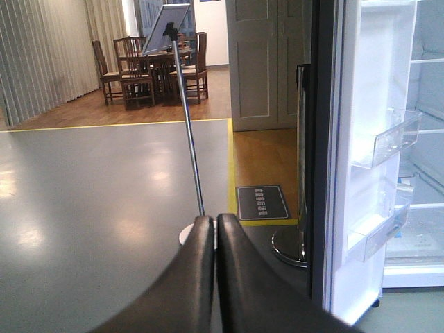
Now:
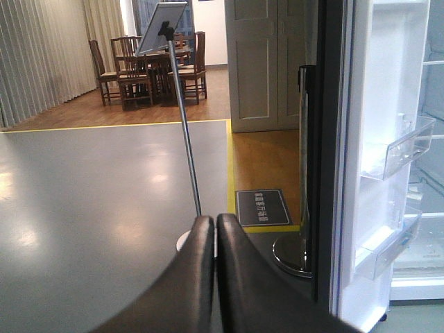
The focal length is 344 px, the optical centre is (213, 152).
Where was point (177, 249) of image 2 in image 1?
[180, 241]
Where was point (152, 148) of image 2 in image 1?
[155, 146]
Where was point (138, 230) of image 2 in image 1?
[141, 224]
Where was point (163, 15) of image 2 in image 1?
[168, 16]
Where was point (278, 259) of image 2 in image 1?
[277, 250]
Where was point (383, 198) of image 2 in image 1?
[374, 188]
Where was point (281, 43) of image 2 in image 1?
[281, 43]
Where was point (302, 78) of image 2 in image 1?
[299, 77]
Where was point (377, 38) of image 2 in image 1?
[367, 39]
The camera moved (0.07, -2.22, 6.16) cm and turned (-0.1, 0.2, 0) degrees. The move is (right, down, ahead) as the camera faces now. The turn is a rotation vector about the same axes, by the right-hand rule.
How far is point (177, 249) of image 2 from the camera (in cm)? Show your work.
Same point in image 1: (180, 241)
Lens distortion: small
With the camera's turn undone = (180, 241) rotated by (0.1, -0.2, 0) degrees = (179, 240)
Disparity in y = 240 - 249 = -9 px, too small to triangulate
Depth by eye ≈ 168.8 cm
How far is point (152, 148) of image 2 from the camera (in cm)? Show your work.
Same point in image 1: (155, 146)
Lens distortion: small
With the camera's turn undone = (155, 146) rotated by (0.1, -0.2, 0) degrees = (154, 145)
Disparity in y = 145 - 148 = -3 px, too small to triangulate
Depth by eye ≈ 330.6 cm
